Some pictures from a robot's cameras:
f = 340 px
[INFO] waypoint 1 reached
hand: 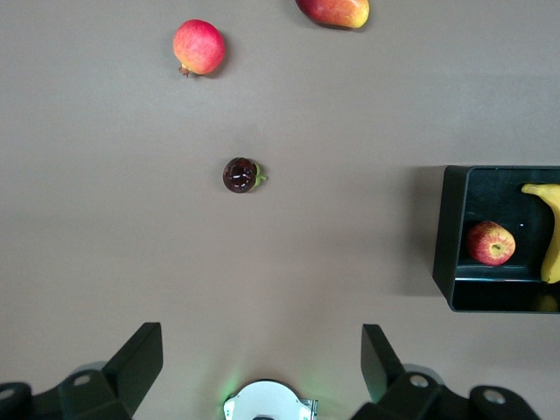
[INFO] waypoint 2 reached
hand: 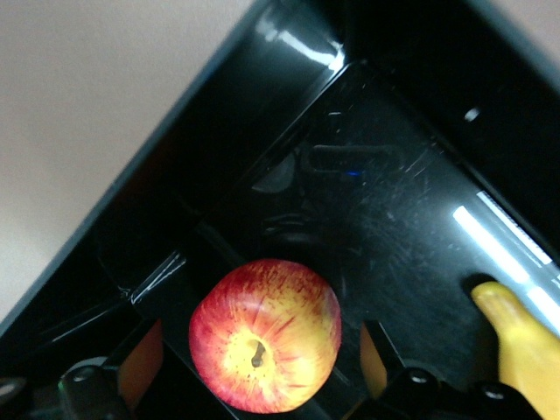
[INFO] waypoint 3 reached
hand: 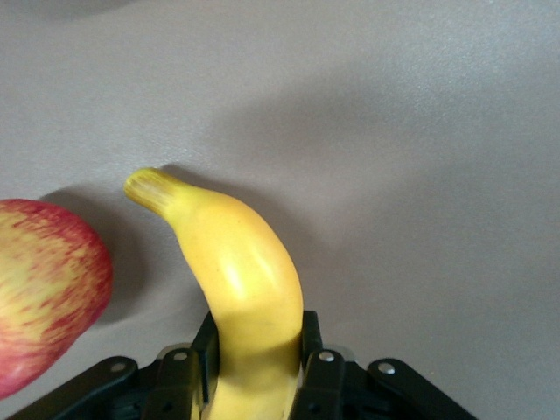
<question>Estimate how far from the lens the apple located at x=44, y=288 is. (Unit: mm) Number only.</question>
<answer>117</answer>
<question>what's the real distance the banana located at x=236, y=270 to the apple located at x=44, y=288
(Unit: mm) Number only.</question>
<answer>67</answer>
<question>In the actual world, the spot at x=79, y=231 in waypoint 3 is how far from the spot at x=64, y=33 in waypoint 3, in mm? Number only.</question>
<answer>91</answer>
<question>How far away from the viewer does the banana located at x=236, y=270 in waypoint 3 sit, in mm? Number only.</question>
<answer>129</answer>
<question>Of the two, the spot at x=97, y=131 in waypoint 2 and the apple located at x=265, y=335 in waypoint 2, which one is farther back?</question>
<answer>spot at x=97, y=131 in waypoint 2</answer>
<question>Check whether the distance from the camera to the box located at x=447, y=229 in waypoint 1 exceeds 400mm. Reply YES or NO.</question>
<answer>YES</answer>
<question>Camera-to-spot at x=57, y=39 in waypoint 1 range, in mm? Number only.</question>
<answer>583</answer>
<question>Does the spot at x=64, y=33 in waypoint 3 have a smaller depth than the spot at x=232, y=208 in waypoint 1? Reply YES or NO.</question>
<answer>YES</answer>
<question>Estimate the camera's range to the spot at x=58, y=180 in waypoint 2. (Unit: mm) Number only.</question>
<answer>242</answer>
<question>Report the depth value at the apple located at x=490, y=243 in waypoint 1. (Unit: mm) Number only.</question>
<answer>561</answer>
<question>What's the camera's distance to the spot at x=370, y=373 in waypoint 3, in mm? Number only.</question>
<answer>109</answer>
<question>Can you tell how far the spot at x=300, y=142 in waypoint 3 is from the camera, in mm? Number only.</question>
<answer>163</answer>
